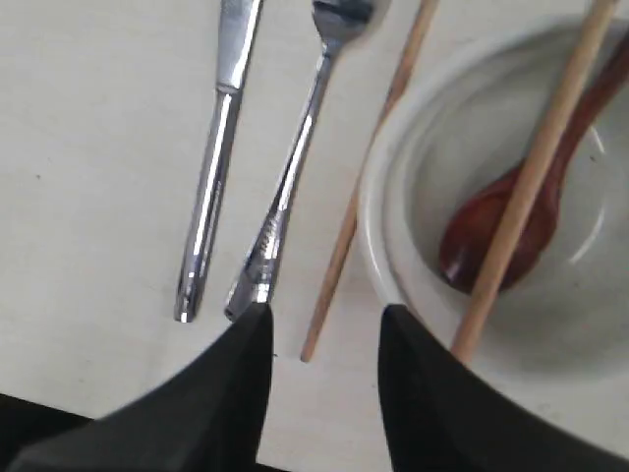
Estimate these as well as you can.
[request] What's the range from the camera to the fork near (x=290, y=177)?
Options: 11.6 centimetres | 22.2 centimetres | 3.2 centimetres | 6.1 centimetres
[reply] 22.2 centimetres
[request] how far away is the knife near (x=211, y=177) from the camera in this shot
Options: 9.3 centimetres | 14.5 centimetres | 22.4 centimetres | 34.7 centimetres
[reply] 22.4 centimetres
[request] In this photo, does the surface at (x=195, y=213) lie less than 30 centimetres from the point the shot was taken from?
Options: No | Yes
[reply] Yes
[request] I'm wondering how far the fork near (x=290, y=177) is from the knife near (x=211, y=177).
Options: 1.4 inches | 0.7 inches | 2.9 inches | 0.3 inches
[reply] 1.4 inches
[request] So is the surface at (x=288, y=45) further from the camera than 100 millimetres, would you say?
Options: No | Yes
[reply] Yes
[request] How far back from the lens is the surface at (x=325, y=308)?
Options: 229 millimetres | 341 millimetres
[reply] 229 millimetres
